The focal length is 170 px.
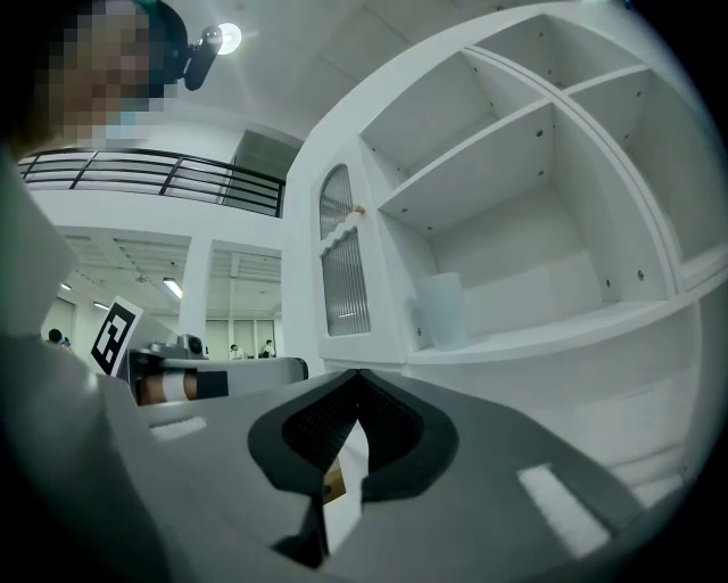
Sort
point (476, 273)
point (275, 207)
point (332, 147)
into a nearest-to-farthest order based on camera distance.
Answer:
point (476, 273), point (332, 147), point (275, 207)

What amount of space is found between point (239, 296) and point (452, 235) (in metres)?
4.008

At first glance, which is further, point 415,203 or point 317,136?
point 317,136

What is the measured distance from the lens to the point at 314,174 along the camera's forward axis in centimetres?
131.8

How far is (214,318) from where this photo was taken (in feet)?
14.327

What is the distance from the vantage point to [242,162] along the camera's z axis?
2340mm

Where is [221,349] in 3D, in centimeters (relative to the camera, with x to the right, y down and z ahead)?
(-445.6, 186.0, 427.5)

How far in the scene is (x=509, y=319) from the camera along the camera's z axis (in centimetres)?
33.6

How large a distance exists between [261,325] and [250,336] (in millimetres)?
550

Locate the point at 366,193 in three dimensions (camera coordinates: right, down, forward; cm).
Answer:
(0.5, -21.8, 36.0)

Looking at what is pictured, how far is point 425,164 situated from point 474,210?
27.1cm

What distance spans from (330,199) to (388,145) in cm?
26.7

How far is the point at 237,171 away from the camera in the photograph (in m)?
1.881

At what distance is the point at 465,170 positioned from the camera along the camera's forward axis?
25.4 cm

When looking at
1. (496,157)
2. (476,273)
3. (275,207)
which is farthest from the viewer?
(275,207)

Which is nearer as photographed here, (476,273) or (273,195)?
(476,273)

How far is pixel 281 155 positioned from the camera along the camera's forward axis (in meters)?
2.675

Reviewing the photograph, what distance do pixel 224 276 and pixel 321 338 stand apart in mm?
2763

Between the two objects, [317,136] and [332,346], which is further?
[317,136]

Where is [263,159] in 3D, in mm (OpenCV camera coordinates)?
(-1987, -2542, 2614)

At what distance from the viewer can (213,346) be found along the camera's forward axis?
161.71 inches

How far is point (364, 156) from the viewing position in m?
0.397

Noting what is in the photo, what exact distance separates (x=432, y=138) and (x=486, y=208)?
309 mm
